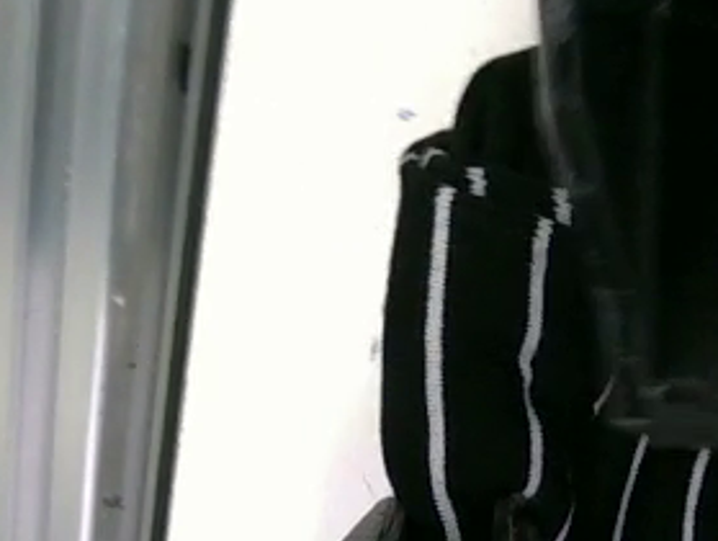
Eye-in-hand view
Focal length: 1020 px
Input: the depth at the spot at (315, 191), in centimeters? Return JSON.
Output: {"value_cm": 16.2}
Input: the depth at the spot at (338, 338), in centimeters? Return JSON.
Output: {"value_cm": 16.5}
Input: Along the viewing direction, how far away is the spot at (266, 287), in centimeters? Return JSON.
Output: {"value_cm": 16.9}
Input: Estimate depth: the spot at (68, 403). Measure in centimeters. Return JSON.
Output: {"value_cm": 19.3}
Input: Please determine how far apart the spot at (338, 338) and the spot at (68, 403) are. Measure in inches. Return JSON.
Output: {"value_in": 2.3}
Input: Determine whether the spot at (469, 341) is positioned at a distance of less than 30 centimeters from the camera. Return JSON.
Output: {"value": true}
